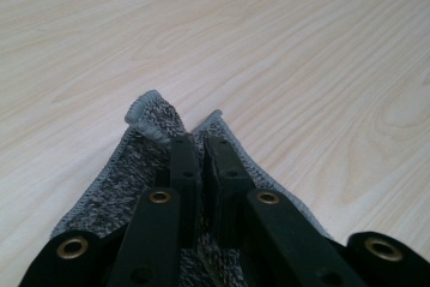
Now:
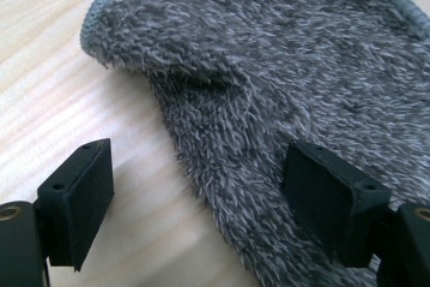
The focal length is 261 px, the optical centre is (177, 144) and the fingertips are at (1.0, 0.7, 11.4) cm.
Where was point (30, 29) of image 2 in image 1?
[31, 203]
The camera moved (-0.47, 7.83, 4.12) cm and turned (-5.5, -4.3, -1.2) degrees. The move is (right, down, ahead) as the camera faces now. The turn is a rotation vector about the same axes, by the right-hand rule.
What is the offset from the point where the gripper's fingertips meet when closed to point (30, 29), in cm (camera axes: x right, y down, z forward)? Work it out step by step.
Same point in image 1: (31, 203)
Lens distortion: small
With the camera's turn undone = (31, 203) rotated by (5.5, 4.3, 1.2) degrees = (57, 173)
Disparity in y = 173 - 29 = 144 px
Pixels from centre = 173 - 144 = 29 px
Depth = (focal length * move down - pixels from centre * move ahead) / disparity = (261 * 7.83 - 29 * 4.12) / 144 = (2043.63 - 119.48) / 144 = 1924.15 / 144 = 13.4 cm
Right of the camera = (x - centre x) * depth / focal length = (30 - 177) * 13.4 / 261 = -7.5 cm
Down from the camera = (y - centre y) * depth / focal length = (29 - 144) * 13.4 / 261 = -5.9 cm
From the fingertips = (right, down, depth) - fingertips = (-7.5, -5.9, 13.4) - (1.0, 0.7, 11.4) = (-8.5, -6.6, 2.0) cm
Is that point where the fingertips would close? no
